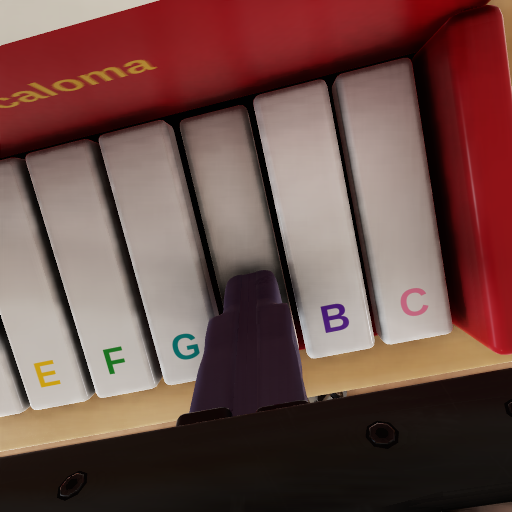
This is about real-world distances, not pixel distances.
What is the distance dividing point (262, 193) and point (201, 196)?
0.084 ft

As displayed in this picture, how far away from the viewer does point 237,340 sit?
0.107 meters

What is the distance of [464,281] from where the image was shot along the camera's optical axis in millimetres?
140

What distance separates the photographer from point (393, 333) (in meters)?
0.146

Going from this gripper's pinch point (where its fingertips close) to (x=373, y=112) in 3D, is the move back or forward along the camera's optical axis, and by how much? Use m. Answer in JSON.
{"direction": "back", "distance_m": 0.018}

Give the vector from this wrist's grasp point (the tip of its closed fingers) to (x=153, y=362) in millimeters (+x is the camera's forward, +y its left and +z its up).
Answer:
(6, 45, -31)

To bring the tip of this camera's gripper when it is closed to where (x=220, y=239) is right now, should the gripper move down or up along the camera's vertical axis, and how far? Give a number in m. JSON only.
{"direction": "up", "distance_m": 0.023}

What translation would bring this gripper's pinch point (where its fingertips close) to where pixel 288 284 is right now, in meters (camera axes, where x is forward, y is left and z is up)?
(0.017, -0.016, 0.002)

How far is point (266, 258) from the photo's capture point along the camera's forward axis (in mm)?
152

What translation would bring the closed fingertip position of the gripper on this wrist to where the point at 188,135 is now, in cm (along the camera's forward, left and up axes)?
(-0.6, 2.7, 6.5)

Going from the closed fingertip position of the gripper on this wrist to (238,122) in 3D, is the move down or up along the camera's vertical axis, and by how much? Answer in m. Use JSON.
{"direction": "up", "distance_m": 0.070}

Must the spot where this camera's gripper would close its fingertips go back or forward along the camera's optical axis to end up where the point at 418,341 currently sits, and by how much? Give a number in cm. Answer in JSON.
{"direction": "forward", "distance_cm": 4.3}

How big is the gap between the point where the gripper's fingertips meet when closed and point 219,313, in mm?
30

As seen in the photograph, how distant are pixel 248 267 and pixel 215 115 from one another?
64mm

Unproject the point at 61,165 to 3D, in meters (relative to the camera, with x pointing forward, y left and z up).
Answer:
(0.144, 0.078, 0.037)

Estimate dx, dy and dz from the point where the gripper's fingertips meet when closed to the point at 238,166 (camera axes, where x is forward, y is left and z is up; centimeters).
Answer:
(-0.5, 0.7, 5.3)

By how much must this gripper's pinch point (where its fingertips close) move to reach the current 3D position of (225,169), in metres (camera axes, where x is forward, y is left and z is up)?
(-0.005, 0.012, 0.052)

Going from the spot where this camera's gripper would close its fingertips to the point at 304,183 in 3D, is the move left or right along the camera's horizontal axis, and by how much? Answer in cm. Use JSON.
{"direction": "right", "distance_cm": 1.9}

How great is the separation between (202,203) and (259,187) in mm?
25

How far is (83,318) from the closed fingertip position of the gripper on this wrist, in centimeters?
7.4
